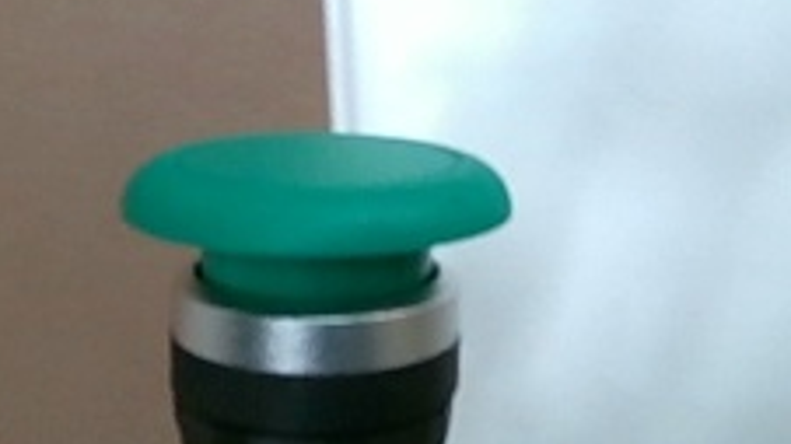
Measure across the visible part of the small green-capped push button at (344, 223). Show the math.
Physical span ≈ 3.7 cm
Edges: (134, 223), (498, 223)
Span in pixels = 498 − 134 = 364 px
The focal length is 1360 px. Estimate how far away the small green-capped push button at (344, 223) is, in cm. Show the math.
Depth = focal length × physical span / span in pixels = 1360 × 3.7 / 364 = 13.8 cm
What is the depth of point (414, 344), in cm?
13.5
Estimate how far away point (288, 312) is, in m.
0.133
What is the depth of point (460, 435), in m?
0.247
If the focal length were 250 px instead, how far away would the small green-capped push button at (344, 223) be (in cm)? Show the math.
Depth = focal length × physical span / span in pixels = 250 × 3.7 / 364 = 2.5 cm
